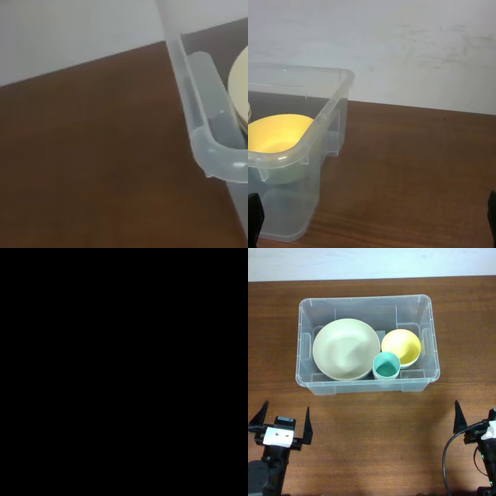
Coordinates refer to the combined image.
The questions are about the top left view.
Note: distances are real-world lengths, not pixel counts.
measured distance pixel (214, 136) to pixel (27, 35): 463 millimetres
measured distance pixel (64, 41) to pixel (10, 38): 67 millimetres
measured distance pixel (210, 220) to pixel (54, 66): 369 millimetres
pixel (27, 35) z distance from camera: 612 millimetres
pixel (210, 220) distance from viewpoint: 336 millimetres
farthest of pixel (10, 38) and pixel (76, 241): Pixel (10, 38)
